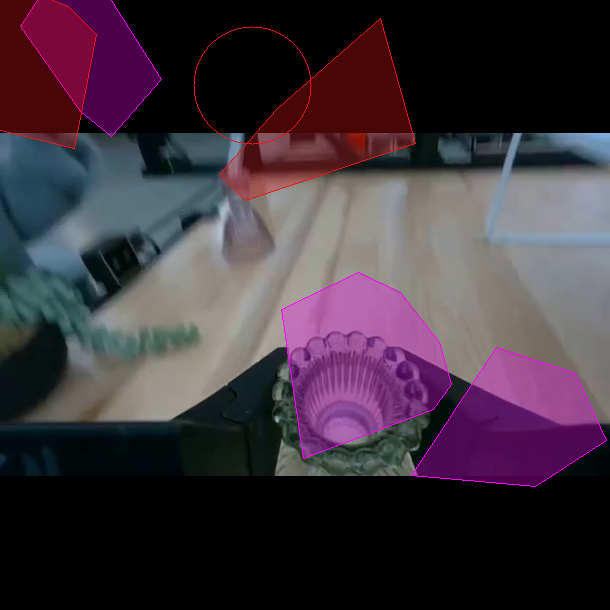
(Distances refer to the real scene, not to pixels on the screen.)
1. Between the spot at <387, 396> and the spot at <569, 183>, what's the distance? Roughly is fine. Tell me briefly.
About 631 mm.
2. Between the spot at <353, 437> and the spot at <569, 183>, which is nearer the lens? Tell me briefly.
The spot at <353, 437>.
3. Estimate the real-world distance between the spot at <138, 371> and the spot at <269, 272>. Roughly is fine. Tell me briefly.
approx 168 mm
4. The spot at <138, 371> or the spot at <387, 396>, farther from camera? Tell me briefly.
The spot at <138, 371> lies farther out.
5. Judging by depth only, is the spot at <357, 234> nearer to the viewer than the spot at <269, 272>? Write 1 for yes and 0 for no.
0
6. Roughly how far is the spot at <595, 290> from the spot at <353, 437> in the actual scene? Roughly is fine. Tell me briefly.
My estimate is 332 mm.
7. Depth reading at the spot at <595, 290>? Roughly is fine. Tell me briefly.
282 mm or so.
